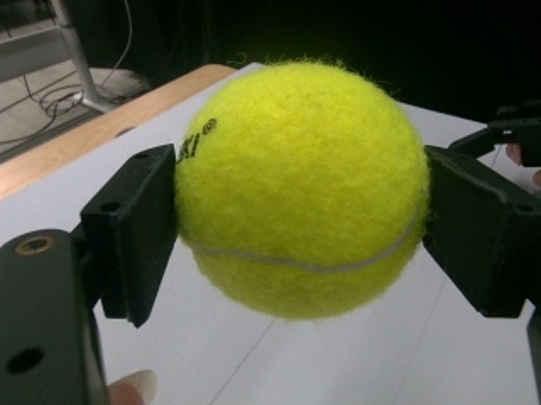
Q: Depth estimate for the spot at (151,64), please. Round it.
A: 1.9 m
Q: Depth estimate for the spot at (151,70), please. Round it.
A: 1.9 m
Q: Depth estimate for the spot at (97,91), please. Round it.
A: 1.9 m
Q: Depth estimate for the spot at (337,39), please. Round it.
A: 1.1 m
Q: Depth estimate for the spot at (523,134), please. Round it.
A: 0.3 m
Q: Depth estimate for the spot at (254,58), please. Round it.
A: 1.5 m
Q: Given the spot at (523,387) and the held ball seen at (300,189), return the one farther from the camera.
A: the spot at (523,387)
